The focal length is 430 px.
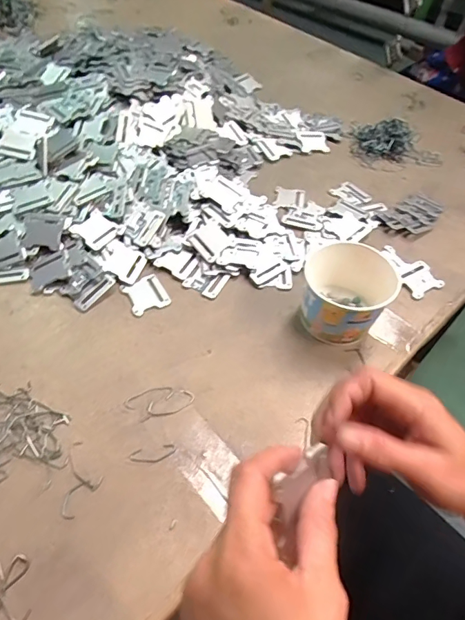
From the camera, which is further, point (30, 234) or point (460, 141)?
point (460, 141)

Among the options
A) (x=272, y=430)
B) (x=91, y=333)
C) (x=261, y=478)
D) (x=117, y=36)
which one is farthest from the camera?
(x=117, y=36)

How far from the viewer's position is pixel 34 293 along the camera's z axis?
486 mm

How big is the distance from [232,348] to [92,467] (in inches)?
6.98

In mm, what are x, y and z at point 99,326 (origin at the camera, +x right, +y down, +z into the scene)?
(-143, 18, 464)

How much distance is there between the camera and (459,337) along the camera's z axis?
1.534 m

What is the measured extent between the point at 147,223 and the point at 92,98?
9.68 inches

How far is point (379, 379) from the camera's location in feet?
0.869

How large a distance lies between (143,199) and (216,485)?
1.172 ft

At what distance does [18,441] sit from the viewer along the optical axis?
1.248ft

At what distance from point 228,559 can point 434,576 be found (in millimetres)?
307

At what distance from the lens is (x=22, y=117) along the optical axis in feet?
1.959

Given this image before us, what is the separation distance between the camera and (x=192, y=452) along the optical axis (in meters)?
0.385

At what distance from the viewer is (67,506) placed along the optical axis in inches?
13.86

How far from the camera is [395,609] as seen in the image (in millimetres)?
363

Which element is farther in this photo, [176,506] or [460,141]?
[460,141]

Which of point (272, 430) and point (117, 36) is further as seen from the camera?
point (117, 36)

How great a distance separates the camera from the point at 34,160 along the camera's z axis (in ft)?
1.853

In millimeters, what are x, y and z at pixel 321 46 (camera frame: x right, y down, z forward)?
(190, -564, 920)

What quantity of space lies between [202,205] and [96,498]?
0.356 meters

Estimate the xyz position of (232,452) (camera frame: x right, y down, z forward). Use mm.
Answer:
(0, 128, 386)

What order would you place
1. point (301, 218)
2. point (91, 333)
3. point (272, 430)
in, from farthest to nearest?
1. point (301, 218)
2. point (91, 333)
3. point (272, 430)

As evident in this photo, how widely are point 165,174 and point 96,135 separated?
12.0 centimetres
